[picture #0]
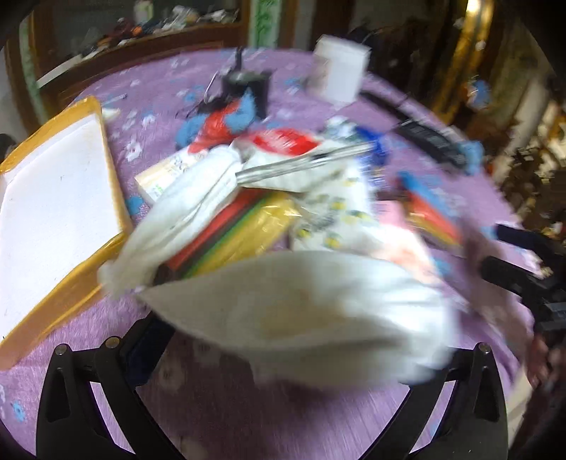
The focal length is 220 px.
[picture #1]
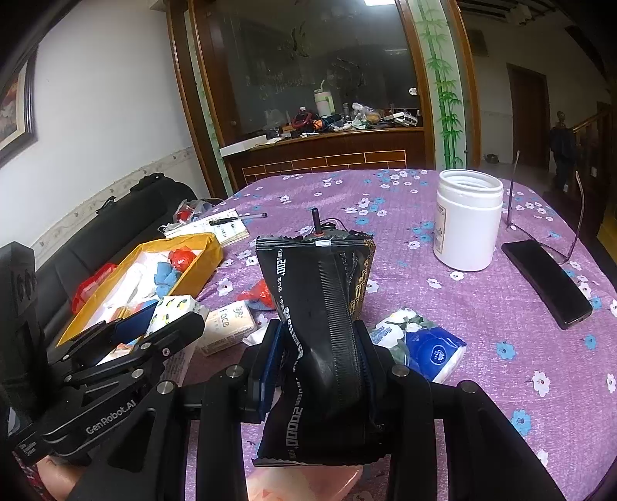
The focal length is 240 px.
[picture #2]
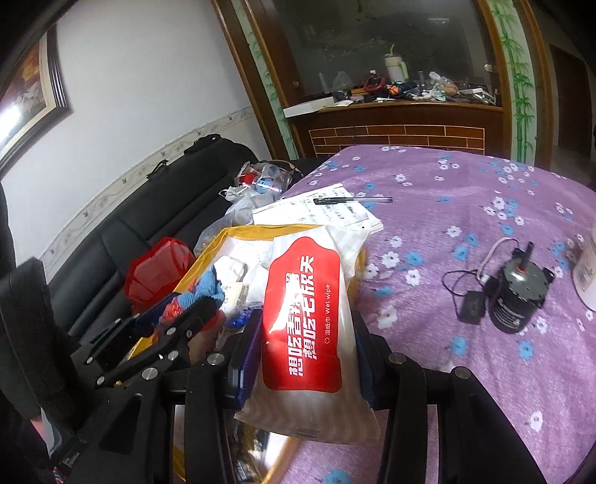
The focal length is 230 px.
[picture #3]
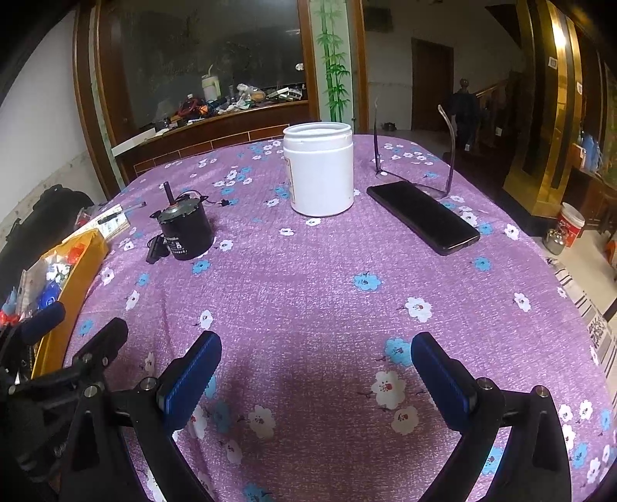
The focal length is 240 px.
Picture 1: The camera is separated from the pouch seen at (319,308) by 10.4 centimeters.
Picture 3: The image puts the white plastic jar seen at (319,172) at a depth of 25.0 centimeters.
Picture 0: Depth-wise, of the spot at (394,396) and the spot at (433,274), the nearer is the spot at (394,396).
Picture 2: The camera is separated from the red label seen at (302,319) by 10.2 centimeters.
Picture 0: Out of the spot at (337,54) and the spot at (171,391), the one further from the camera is the spot at (337,54).
